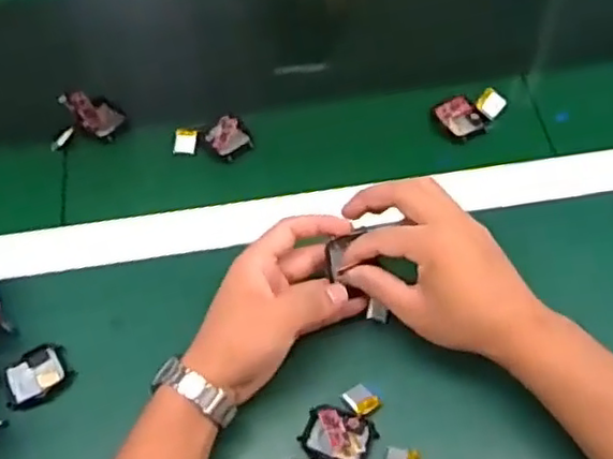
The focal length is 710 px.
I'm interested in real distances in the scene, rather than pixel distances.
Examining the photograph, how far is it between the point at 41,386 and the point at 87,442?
0.204 feet

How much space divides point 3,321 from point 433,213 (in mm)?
319

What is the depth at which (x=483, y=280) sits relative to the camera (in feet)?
1.405

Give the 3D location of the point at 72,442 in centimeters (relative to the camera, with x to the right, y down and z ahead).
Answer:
(-17.4, 15.9, 52.7)

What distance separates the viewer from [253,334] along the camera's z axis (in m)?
0.455

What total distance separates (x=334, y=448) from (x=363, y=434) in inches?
0.88

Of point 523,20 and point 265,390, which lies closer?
point 265,390

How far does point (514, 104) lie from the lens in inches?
23.81

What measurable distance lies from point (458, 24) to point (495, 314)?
2.540ft

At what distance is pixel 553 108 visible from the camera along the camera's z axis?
117.2 centimetres

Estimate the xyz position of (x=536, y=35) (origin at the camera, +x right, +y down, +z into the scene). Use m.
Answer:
(0.340, -0.284, 1.059)

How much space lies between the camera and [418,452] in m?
0.457

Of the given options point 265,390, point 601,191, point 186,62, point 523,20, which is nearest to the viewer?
point 265,390

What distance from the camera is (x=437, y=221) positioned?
0.446 meters

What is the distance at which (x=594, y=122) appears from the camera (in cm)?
118.2

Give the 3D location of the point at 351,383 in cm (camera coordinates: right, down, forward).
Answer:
(3.2, 10.8, 49.0)

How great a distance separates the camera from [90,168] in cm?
60.9

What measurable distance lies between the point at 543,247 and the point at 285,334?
0.255 meters

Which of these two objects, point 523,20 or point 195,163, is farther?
point 523,20

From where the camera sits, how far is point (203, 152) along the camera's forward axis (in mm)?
610

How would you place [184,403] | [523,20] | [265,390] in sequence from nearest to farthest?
[184,403] → [265,390] → [523,20]

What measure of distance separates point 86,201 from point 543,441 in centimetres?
39.5

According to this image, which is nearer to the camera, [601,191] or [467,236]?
[467,236]
